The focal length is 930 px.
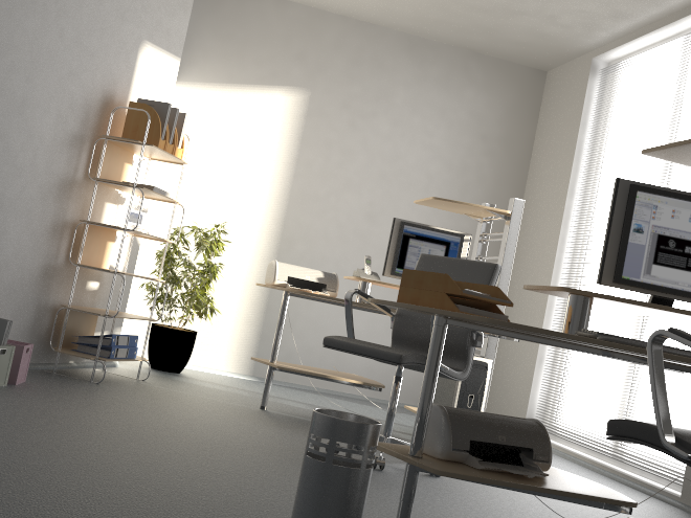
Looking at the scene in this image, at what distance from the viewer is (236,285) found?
23.7 ft

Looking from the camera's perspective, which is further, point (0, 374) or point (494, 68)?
point (494, 68)

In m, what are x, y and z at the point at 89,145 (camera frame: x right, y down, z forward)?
(-1.50, -0.66, 5.41)

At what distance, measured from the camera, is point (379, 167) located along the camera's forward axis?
7494 millimetres

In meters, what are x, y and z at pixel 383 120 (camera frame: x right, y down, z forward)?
(0.31, -1.12, 7.50)

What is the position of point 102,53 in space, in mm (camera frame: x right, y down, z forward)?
(-1410, -1189, 5355)

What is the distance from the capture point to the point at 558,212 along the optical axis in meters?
7.08

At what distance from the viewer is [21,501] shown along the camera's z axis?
8.20 ft

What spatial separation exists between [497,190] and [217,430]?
4.07 meters

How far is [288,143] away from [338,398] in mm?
2029

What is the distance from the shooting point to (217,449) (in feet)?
12.8

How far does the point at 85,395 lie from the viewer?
4668 mm

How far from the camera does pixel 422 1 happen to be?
22.1 ft

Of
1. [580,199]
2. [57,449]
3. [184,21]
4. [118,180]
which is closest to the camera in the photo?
[57,449]

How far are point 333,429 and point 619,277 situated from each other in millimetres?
1175

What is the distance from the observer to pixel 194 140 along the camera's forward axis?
7153 millimetres

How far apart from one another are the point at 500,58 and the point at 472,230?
4.81 feet

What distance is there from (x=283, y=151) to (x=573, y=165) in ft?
7.35

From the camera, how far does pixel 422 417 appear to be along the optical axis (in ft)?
9.26

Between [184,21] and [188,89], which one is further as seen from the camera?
[188,89]

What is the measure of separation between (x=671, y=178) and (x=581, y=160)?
127 centimetres

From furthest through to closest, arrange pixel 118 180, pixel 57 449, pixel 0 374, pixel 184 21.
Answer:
pixel 184 21 → pixel 118 180 → pixel 0 374 → pixel 57 449
